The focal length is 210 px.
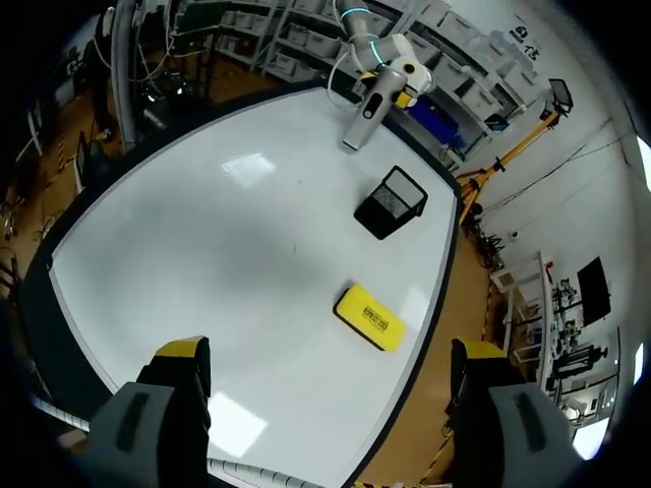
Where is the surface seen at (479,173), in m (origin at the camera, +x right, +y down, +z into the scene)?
(1.451, -0.735, 1.630)

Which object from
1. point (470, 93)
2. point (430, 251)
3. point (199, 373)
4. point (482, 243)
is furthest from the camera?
point (482, 243)

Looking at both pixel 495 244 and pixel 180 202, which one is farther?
pixel 495 244

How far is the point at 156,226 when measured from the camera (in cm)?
22.9

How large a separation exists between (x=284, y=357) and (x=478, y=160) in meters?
2.44

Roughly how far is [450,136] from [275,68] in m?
1.94

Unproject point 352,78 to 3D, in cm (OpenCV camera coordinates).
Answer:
(20.2, -157.6, 152.5)

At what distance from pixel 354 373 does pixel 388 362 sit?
0.06 metres

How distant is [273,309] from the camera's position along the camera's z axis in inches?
10.24

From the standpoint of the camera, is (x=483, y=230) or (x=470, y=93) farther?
(x=483, y=230)

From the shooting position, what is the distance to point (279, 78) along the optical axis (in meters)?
1.90

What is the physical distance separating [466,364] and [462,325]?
74.84 inches

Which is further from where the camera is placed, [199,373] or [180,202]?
[180,202]

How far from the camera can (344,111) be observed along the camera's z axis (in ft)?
1.80

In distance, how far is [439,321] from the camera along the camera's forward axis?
1413 millimetres

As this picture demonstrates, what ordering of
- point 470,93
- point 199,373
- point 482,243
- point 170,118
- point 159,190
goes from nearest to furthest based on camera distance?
point 199,373 < point 159,190 < point 170,118 < point 470,93 < point 482,243

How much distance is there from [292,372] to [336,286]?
0.14 meters

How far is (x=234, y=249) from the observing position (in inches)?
10.60

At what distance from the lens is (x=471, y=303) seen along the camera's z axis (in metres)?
1.67

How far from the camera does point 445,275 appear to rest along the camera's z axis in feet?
1.40

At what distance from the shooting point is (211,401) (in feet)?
0.58

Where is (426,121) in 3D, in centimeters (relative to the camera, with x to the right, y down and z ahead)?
(79.0, -104.7, 141.3)

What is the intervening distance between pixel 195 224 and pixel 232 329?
0.15 meters
